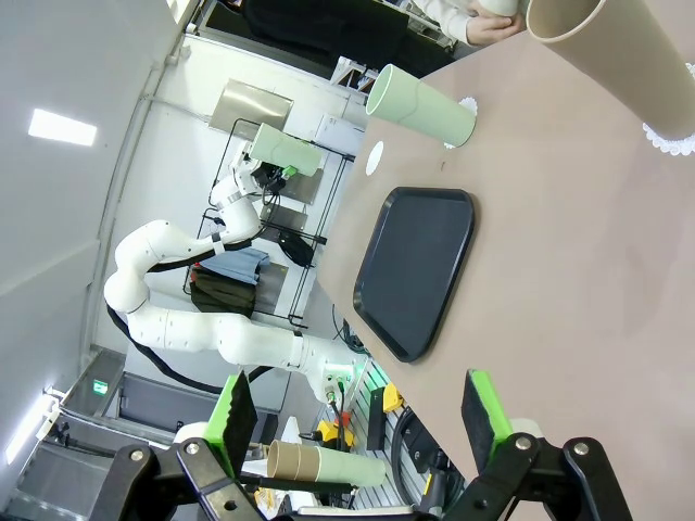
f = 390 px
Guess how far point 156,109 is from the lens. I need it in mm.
3718mm or so.
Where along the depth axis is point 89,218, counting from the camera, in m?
The camera is 3.195m from point 89,218.
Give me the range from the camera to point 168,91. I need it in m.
That's 3.713m.
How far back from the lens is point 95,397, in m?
Estimated at 4.075m.
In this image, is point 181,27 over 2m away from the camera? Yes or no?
Yes.
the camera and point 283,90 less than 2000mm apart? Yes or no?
No.
